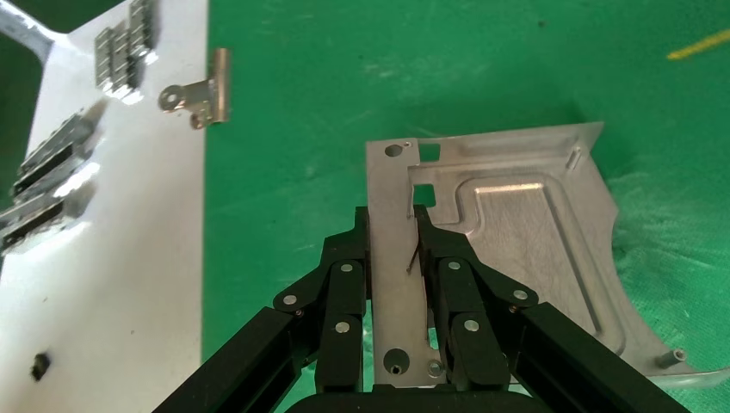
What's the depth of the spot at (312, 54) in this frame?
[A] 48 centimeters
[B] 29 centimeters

[B] 29 centimeters

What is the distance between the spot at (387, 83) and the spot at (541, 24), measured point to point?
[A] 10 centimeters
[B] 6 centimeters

[A] 10 centimeters

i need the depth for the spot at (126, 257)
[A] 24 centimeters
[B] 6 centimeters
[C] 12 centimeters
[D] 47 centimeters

[D] 47 centimeters

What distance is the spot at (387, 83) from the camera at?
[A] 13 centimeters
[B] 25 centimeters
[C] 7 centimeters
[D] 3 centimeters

[B] 25 centimeters

